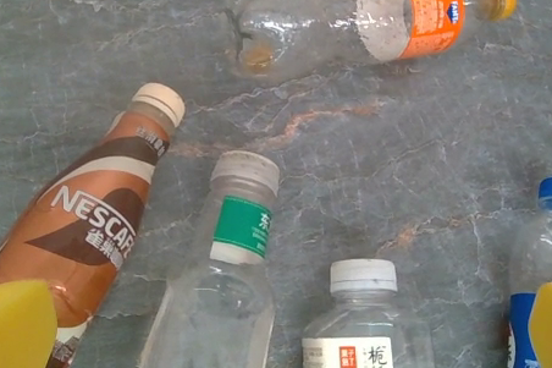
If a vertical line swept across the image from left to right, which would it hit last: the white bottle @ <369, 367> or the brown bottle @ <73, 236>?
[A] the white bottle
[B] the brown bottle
[A]
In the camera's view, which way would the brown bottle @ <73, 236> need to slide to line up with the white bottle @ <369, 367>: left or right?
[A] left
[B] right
[B]
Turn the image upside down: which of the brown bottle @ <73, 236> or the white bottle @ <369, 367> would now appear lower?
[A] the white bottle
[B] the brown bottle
[B]
